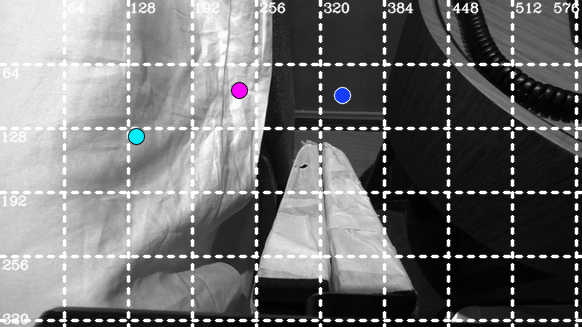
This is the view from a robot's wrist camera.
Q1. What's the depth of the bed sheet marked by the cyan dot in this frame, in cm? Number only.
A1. 16.5

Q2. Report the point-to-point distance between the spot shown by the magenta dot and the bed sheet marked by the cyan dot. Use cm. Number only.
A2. 9.9

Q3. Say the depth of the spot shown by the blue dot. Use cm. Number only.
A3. 78.6

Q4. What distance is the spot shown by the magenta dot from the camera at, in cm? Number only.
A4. 24.1

